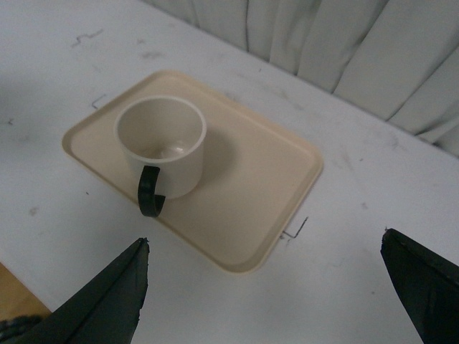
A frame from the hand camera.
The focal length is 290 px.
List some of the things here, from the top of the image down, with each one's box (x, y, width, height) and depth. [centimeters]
- white curtain: [145, 0, 314, 156], 38.3 cm
- beige plastic tray: [62, 70, 261, 202], 38.5 cm
- white mug: [114, 95, 93, 122], 37.7 cm

